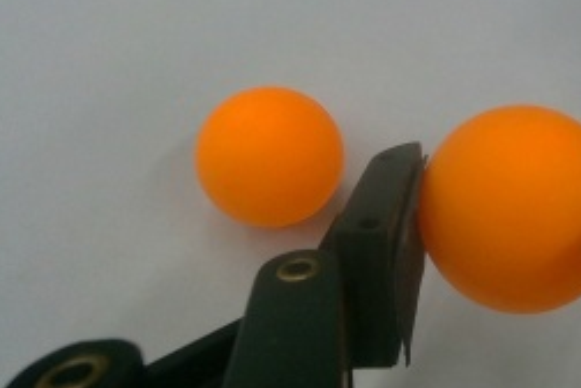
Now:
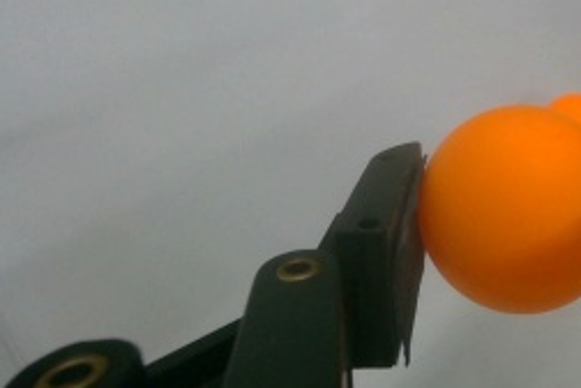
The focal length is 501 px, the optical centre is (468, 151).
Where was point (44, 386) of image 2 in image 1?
on the gripper
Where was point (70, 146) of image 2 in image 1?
out of view
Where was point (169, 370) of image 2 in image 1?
on the gripper
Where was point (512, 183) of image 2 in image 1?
moved
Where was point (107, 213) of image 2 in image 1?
out of view
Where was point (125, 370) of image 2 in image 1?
on the gripper
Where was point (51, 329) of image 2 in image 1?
out of view
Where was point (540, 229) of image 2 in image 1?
moved
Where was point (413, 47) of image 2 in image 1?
out of view
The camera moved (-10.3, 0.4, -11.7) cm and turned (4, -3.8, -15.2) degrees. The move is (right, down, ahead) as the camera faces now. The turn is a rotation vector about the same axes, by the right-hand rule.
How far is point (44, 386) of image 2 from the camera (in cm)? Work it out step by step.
Match in image 1: it moves with the camera, so can't triangulate
Depth by eye: about 5.2 cm
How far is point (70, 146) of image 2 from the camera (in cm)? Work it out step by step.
Match in image 1: out of view, so can't triangulate
Depth by eye: about 19.3 cm
